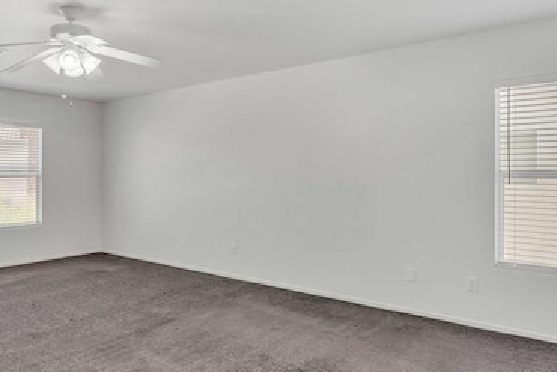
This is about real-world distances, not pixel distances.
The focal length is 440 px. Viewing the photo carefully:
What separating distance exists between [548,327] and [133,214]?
526 cm

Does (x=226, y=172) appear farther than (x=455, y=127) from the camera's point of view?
Yes

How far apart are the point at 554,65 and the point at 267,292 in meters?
3.35

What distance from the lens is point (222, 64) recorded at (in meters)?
4.87

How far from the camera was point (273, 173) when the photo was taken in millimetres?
5358

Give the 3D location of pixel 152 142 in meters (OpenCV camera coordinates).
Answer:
(-1.94, -0.67, 6.47)

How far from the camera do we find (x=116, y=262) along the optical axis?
631cm

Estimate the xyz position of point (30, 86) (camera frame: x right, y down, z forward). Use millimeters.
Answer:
(-3395, -1366, 5489)

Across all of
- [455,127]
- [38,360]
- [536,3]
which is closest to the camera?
[38,360]

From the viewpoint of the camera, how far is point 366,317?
437cm

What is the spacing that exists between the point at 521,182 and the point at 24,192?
6068 millimetres

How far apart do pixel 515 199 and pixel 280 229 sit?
2.32 meters

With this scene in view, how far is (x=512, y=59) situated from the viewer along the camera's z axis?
4.05m

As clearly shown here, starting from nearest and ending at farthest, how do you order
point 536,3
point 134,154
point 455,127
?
point 536,3, point 455,127, point 134,154

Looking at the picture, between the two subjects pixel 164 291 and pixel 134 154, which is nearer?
pixel 164 291

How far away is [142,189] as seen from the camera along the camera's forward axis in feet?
21.7

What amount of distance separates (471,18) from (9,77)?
16.3 feet

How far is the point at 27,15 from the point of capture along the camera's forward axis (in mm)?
3009

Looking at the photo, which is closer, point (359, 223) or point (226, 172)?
point (359, 223)

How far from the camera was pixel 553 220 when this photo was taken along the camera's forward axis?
397cm

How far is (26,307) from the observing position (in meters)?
4.05

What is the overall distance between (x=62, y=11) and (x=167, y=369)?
2.66 m

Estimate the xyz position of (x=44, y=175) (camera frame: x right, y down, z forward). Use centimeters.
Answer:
(-361, -16, 623)
